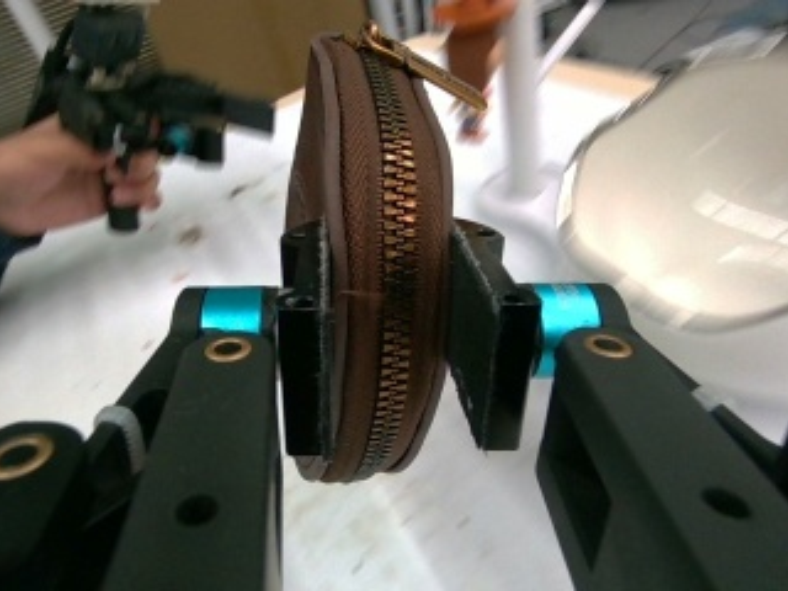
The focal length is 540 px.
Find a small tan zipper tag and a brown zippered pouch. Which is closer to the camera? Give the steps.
Small tan zipper tag: at (373, 40), depth ≈ 13.0 cm
Brown zippered pouch: at (373, 178), depth ≈ 10.3 cm
Depths: 10.3 < 13.0
Answer: brown zippered pouch
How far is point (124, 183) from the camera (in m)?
0.369
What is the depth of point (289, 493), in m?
0.232
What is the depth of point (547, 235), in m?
0.300
